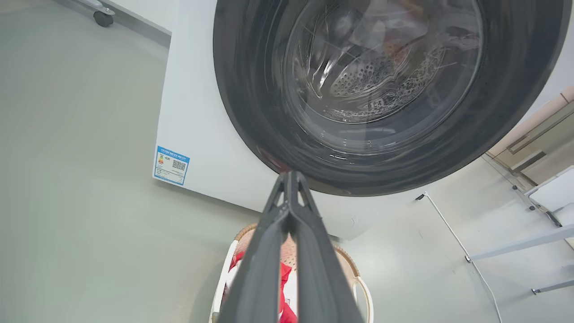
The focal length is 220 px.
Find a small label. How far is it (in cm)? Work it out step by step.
Position in the image: (172, 163)
Edges: (156, 161), (186, 171)
Size in pixels = √((186 - 156)² + (171 - 161)²) = 32 px
Actual size ≈ 6.8 cm
Depth = focal length · actual size / size in pixels = 220 · 6.8 / 32 = 46.8 cm
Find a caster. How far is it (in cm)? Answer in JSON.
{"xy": [104, 20], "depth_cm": 80.4}
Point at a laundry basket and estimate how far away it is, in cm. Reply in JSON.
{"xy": [240, 243], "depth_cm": 42.5}
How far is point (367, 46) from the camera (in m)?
0.344
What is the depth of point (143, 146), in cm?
59.1
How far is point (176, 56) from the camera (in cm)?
33.0
